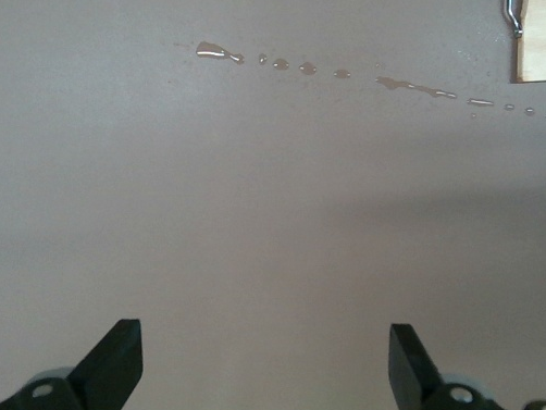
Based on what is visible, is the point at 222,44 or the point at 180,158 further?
the point at 180,158

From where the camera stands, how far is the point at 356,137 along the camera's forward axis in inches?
22.89

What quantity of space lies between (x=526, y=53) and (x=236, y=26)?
387 mm

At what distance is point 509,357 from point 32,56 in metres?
0.827

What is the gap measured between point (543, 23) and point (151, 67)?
52.1 centimetres

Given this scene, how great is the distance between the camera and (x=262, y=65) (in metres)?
0.565

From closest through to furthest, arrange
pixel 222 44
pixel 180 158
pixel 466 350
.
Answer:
pixel 222 44 < pixel 180 158 < pixel 466 350

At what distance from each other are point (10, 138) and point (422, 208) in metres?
0.594

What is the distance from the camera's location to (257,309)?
64.7cm

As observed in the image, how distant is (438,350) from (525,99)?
1.292ft

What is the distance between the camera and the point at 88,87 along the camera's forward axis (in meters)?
0.581

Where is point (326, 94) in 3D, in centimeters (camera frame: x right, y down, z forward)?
(7.4, -15.2, 56.9)

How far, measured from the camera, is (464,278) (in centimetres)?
62.2

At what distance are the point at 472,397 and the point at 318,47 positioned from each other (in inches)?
20.29

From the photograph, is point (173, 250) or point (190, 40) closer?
point (190, 40)

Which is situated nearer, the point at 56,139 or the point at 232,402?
the point at 56,139

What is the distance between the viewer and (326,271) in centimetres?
62.9

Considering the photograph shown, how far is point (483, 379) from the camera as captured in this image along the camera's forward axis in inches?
25.86

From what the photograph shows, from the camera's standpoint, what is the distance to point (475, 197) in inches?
23.34

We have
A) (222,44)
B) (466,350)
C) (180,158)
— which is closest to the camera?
(222,44)

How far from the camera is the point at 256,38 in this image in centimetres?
55.7

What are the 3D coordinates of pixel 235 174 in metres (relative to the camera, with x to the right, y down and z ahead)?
(-0.053, -0.044, 0.601)

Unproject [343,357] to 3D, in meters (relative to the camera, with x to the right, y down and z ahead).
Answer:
(0.110, 0.236, 0.659)
